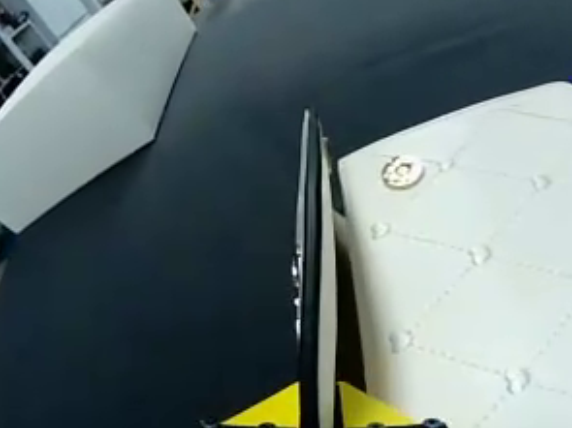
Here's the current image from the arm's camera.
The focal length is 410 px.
Question: how far away is pixel (x=344, y=66) from the camera in this shot
Give it in inches. A rough figure will do.
Answer: Roughly 15 inches.

Question: What depth would a depth sensor at the camera report for pixel (x=37, y=6) in inches? A rough figure will do.
Answer: Roughly 139 inches.

Question: What depth would a depth sensor at the camera report for pixel (x=111, y=279) in inches? A rough figure will do.
Answer: Roughly 13 inches.

Question: Please compare pixel (x=379, y=425) and pixel (x=39, y=312) and say which is nearer to the camera.
Answer: Pixel (x=379, y=425).

Question: Guess how far pixel (x=253, y=153) is from the lens. Give it in inches. A rough figure will do.
Answer: Roughly 14 inches.

